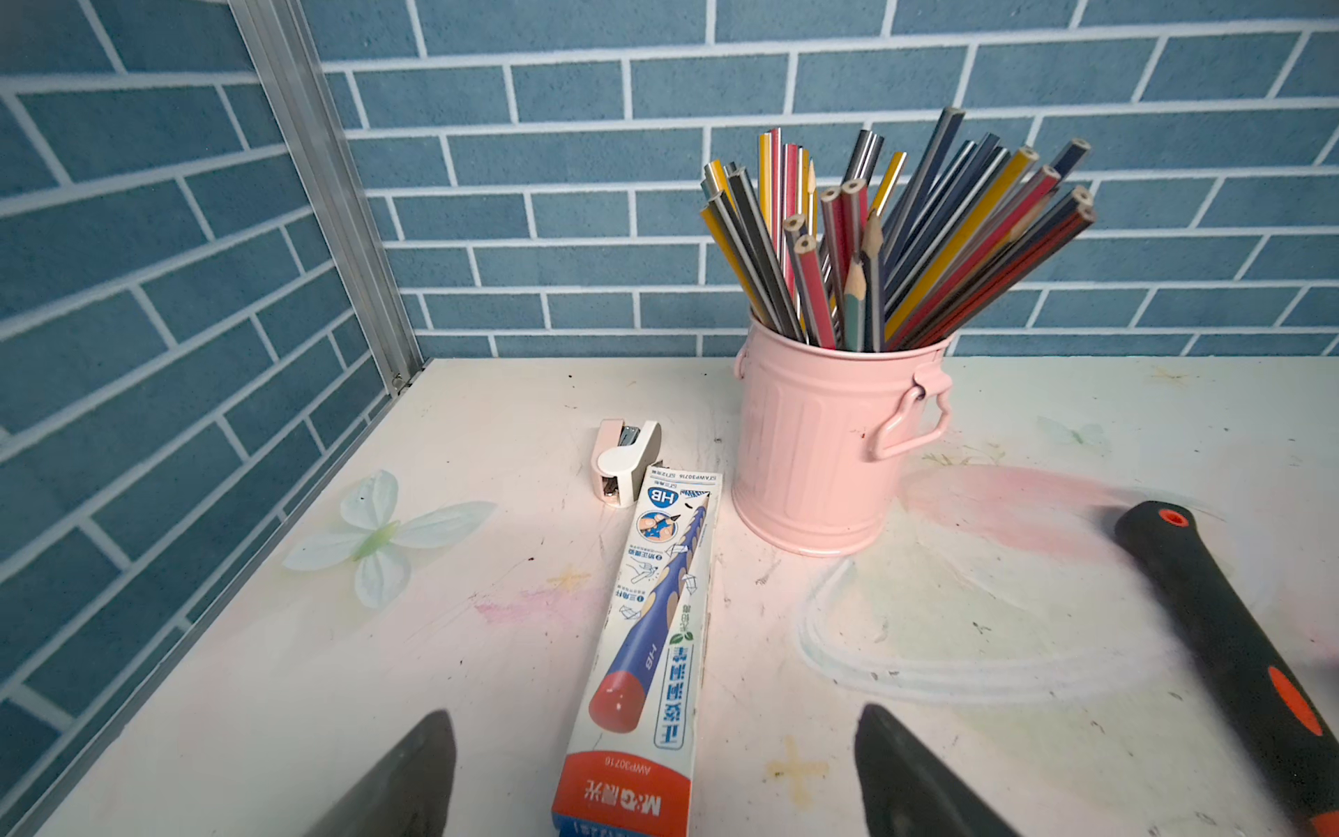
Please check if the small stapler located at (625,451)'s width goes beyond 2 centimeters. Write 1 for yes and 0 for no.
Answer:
1
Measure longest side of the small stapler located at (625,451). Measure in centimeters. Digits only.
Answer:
5.1
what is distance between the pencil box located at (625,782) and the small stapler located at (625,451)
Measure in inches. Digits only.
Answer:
6.5
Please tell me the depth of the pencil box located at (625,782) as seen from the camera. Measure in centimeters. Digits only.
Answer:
15.8
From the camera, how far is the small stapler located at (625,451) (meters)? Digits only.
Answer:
0.288
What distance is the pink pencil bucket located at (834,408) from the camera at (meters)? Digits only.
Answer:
0.202
